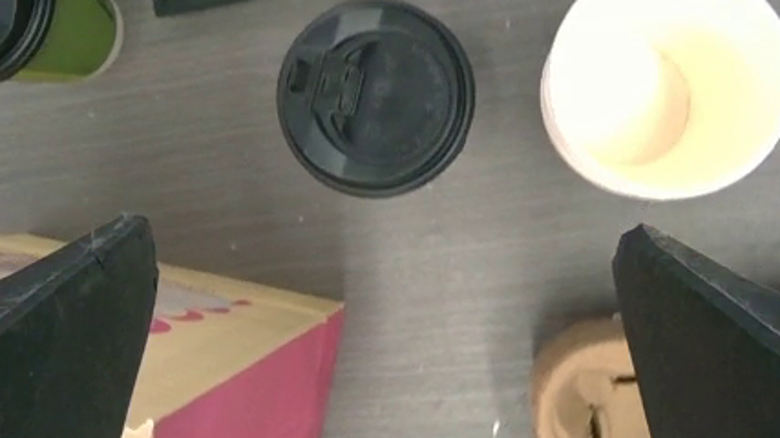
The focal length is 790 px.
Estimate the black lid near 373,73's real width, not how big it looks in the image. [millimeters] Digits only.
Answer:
86
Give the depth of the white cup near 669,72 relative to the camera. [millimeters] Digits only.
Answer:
366
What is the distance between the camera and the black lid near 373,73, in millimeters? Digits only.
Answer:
350
